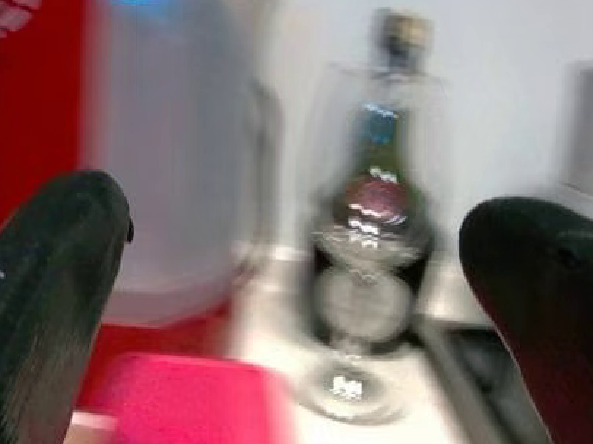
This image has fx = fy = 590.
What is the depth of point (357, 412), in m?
0.326
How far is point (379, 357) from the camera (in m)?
0.401
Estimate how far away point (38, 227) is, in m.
0.075
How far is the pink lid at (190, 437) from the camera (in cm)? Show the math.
True span ≈ 5.5 cm
Edges: (113, 437), (287, 437)
Span in pixels = 287 − 113 = 174 px
Depth = focal length × true span ÷ span in pixels = 590 × 5.5 ÷ 174 = 18.6 cm
